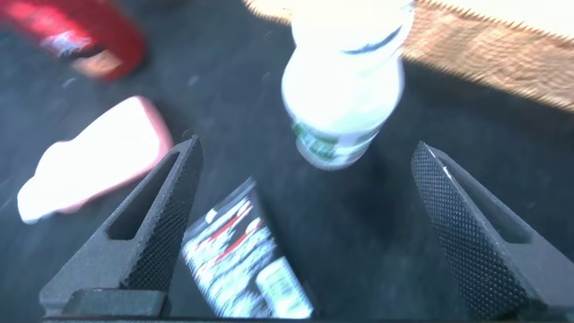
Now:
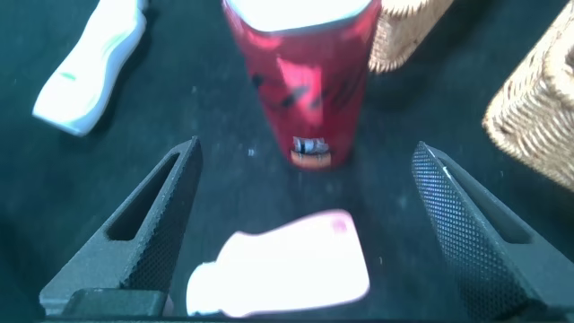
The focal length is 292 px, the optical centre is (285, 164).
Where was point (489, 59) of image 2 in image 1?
out of view
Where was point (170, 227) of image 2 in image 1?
on the gripper
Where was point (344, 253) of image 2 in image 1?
[135, 126]
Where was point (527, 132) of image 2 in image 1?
out of view
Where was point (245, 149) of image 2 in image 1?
[61, 80]
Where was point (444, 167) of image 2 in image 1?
on the gripper
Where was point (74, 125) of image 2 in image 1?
out of view
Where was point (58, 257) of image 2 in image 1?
out of view
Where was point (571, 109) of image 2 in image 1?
out of view
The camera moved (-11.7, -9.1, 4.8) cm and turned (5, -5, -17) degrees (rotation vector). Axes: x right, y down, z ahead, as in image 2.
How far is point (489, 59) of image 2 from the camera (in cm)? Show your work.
In image 1: out of view, so can't triangulate
Estimated depth ≈ 22.4 cm
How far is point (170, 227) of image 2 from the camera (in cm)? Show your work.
In image 1: it moves with the camera, so can't triangulate
Estimated depth ≈ 9.8 cm
